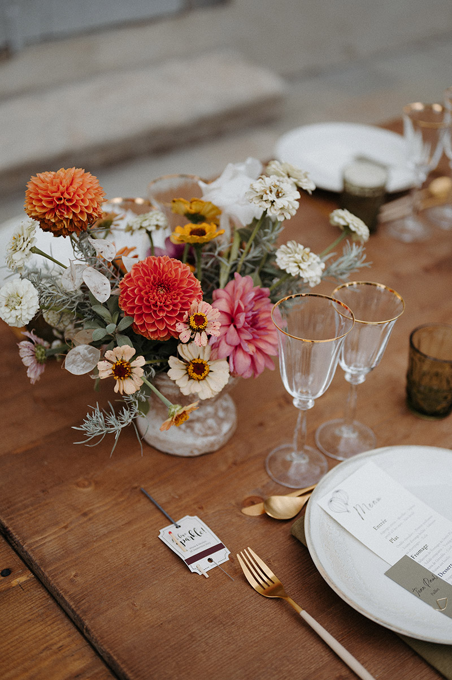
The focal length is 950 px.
the white ceramic plate @ (343, 151) z-depth: 166.9 cm
viewer distance to the gold-rimmed champagne flute @ (306, 376): 92.8 cm
the amber glass votive @ (364, 191) vs the textured white vase farther: The amber glass votive
camera-to-paper gift tag distance: 93.2 cm
distance from the amber glass votive @ (364, 191) to the paper gift tag @ (195, 544): 66.4 cm
nearer of the point at (429, 194) and the point at (281, 198): The point at (281, 198)
camera range to the point at (347, 140): 170.1 cm
